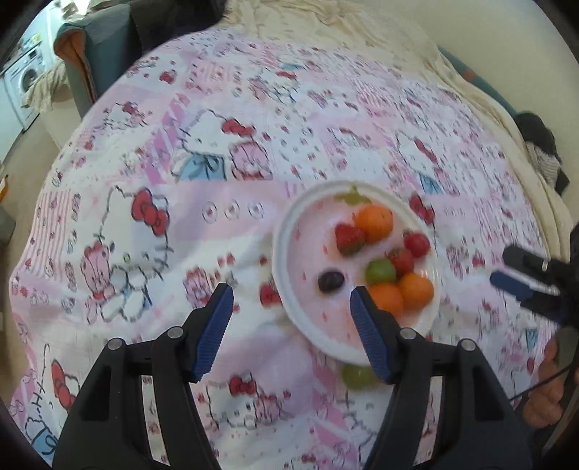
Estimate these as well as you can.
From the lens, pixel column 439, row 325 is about 21.0 centimetres away.
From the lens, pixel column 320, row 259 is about 22.3 centimetres away.
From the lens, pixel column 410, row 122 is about 37.9 centimetres away.
